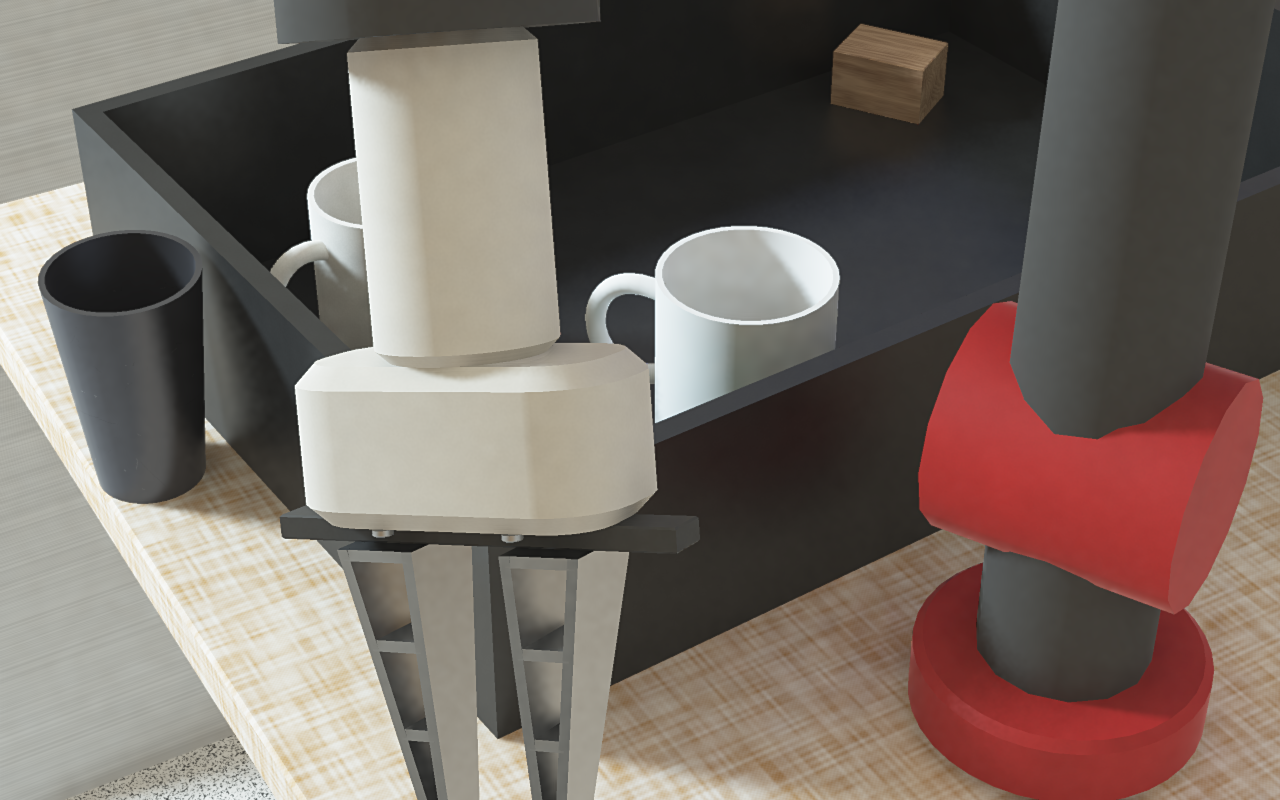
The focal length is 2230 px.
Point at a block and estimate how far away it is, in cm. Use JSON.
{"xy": [889, 73], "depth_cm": 134.9}
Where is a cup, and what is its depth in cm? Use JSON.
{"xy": [133, 357], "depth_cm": 100.2}
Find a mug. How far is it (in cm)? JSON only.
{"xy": [729, 290], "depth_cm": 111.1}
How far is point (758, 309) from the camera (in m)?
1.117
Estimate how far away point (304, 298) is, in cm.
120.0
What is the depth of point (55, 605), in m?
1.872
